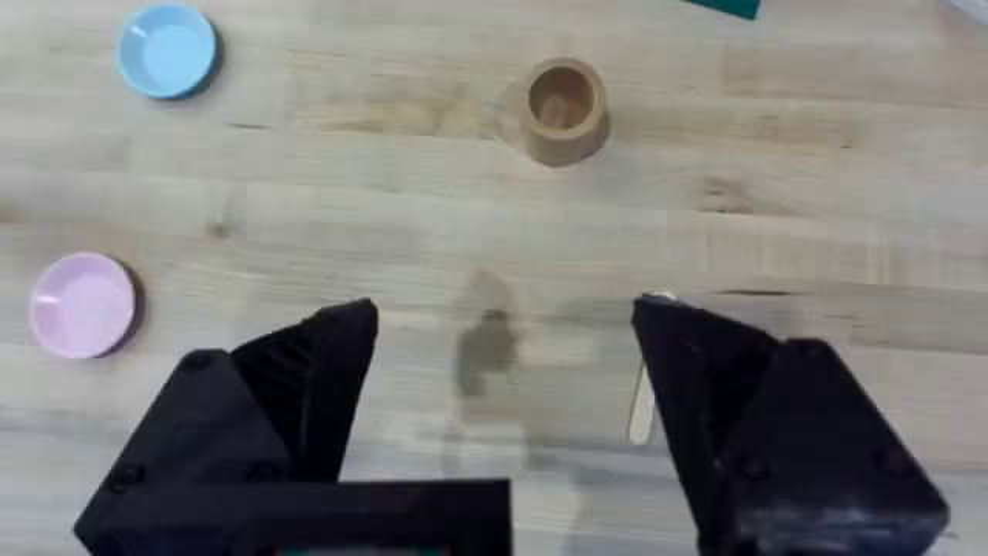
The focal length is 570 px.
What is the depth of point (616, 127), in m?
0.430
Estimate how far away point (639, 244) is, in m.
0.418
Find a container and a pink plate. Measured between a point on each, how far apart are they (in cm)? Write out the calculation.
Container: at (559, 108), depth ≈ 42.1 cm
Pink plate: at (82, 303), depth ≈ 42.5 cm
Offset in the image plane ≈ 38.7 cm
Depth offset = 42.5 - 42.1 = 0.4 cm
Straight-line distance = √(offset in the image plane² + depth offset²) = √(38.7² + 0.4²) = 38.7 cm
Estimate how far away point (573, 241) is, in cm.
42.0
